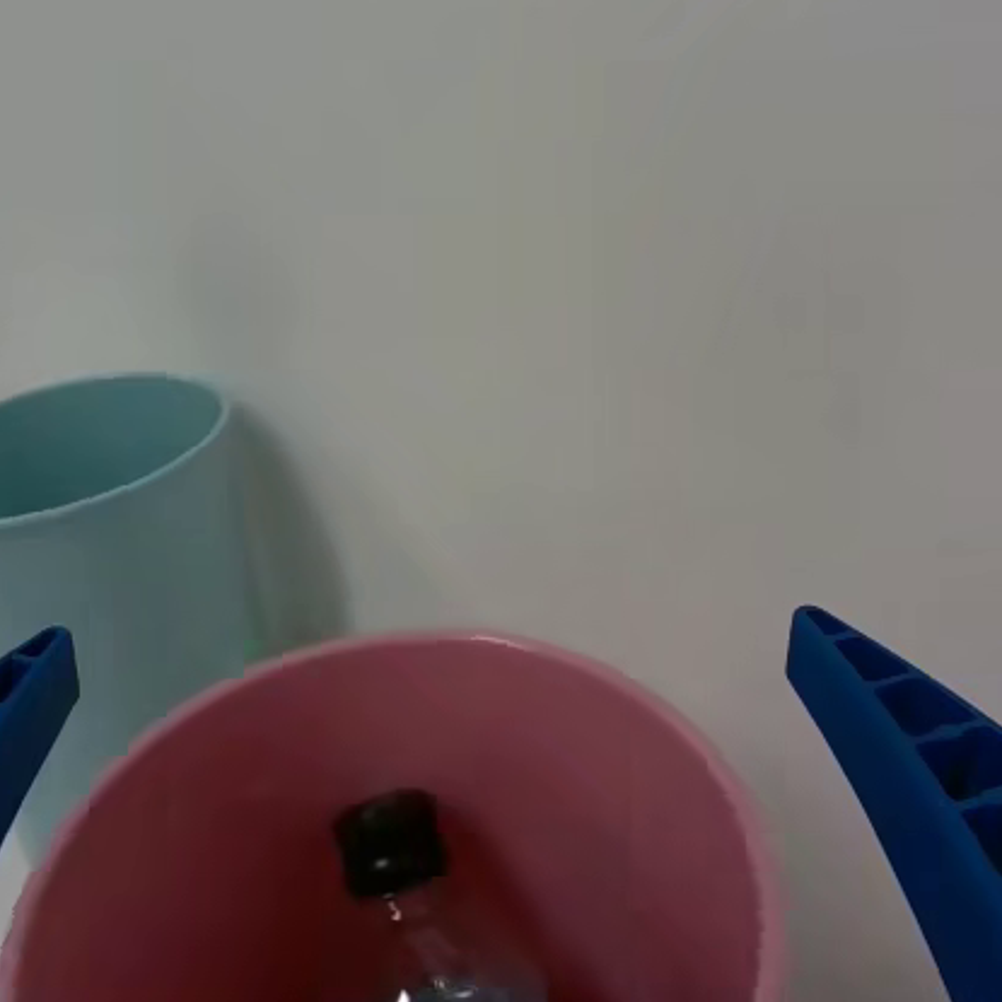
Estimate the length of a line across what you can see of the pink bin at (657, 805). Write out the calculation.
Real size ≈ 16.0 cm
Edges: (30, 888), (769, 888)
Apparent size = 769 - 30 = 739 px
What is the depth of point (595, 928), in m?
0.277
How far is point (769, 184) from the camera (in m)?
0.258
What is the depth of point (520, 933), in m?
0.295
